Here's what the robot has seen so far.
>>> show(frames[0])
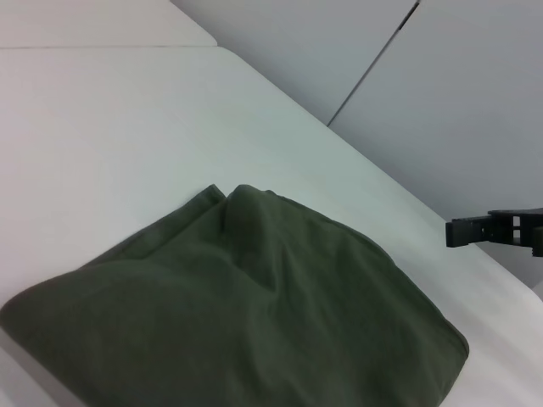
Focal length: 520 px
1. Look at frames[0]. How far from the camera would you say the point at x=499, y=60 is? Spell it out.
seventy-one centimetres
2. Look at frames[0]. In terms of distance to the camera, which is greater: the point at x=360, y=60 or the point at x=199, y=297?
the point at x=360, y=60
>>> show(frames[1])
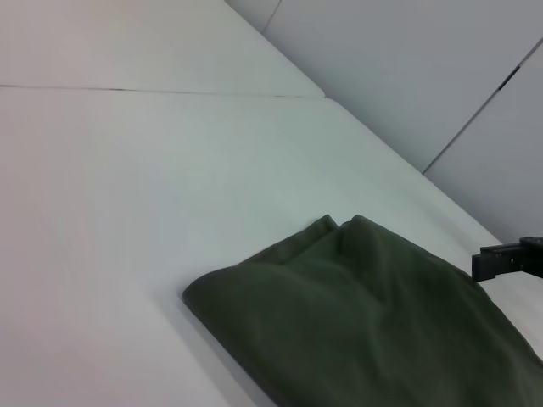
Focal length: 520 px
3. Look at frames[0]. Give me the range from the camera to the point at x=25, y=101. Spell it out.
forty centimetres
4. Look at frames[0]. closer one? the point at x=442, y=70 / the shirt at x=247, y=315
the shirt at x=247, y=315
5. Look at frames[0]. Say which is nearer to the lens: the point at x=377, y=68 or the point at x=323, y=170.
the point at x=323, y=170
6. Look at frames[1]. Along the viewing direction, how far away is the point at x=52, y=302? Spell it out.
twenty-seven centimetres
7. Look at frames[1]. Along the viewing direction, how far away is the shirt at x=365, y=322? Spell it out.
thirty-four centimetres
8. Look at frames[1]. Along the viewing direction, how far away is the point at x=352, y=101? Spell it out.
ninety-one centimetres
